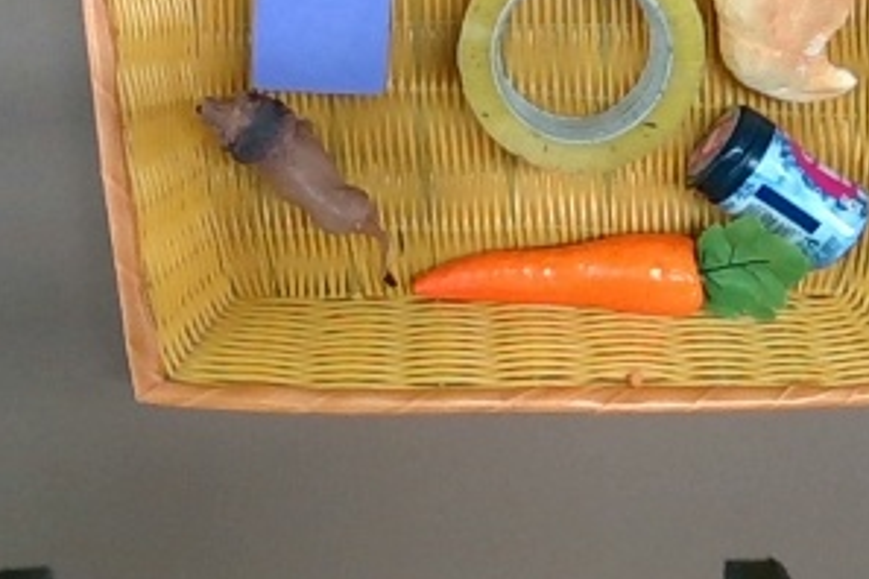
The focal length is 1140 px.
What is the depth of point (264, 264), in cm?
57.3
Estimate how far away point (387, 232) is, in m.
0.566
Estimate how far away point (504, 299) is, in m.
0.566
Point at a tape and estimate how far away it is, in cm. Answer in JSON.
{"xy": [615, 135], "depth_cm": 52.1}
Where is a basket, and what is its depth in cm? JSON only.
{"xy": [264, 311], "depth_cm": 56.8}
